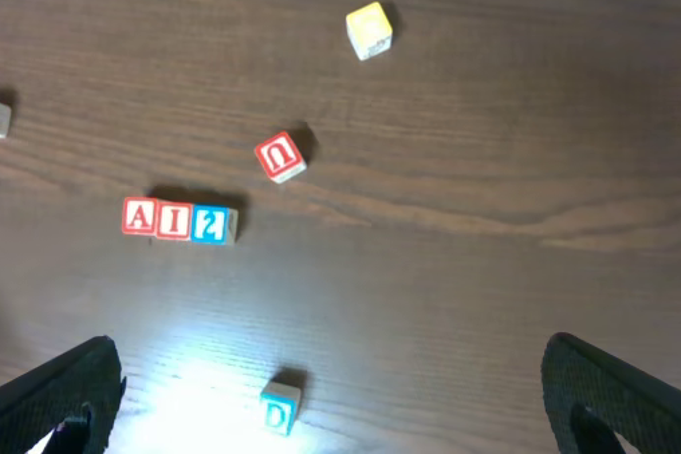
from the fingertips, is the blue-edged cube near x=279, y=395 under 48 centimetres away yes
